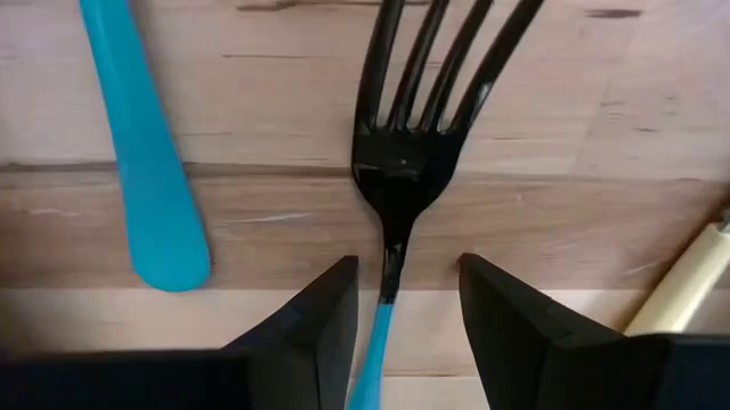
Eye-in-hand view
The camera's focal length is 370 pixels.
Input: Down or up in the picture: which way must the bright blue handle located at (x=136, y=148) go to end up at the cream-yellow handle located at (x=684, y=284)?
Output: down
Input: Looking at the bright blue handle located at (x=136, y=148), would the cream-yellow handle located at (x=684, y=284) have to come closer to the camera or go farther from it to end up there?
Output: closer
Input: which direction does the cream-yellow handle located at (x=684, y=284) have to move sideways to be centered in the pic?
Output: left
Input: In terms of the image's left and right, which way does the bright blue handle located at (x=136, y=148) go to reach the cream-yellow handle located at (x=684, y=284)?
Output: right
